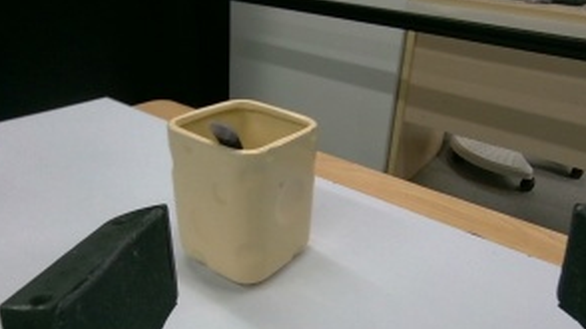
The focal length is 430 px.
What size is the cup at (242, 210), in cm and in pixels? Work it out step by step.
Real span ≈ 13.8 cm
Edges: (242, 100), (242, 284)
Apparent span = 284 − 100 = 184 px
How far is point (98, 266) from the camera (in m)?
0.066
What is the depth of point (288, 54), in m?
1.691
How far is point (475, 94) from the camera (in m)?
1.382
